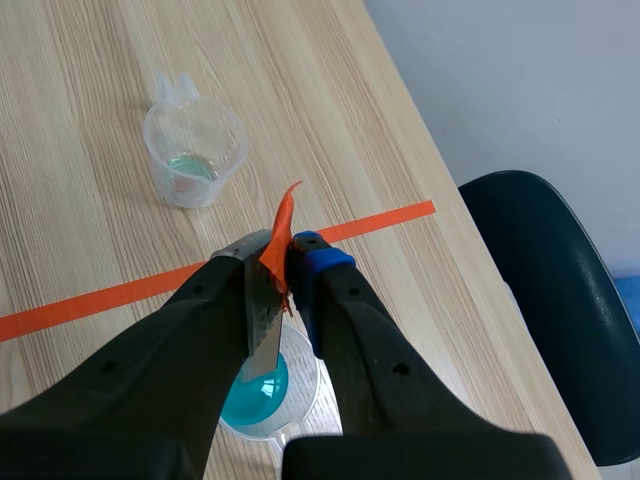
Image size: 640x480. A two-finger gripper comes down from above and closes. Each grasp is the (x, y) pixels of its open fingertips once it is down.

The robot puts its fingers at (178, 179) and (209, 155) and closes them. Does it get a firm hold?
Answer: No

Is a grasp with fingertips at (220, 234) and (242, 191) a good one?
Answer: No

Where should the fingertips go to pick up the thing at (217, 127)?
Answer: [[166, 209], [191, 166]]

